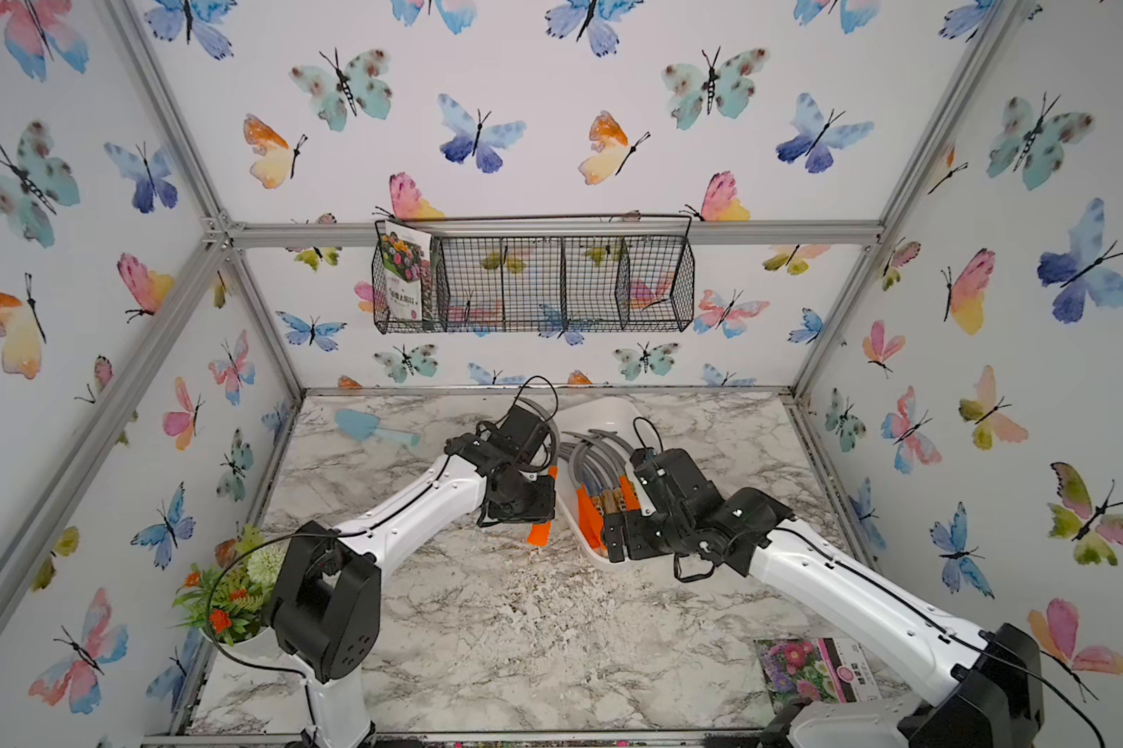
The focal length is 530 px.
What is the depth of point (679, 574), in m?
0.685
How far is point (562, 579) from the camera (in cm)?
94.0
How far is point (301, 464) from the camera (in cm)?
110.6
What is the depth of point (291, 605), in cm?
49.6
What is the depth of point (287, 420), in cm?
124.6
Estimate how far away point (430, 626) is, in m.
0.888
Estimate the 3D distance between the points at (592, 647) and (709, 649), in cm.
19.0
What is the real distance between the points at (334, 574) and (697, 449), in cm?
83.3
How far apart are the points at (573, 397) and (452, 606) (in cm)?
55.7
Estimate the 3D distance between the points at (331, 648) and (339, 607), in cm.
4.2
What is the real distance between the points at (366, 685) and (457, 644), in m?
0.151
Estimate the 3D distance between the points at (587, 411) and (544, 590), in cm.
38.7
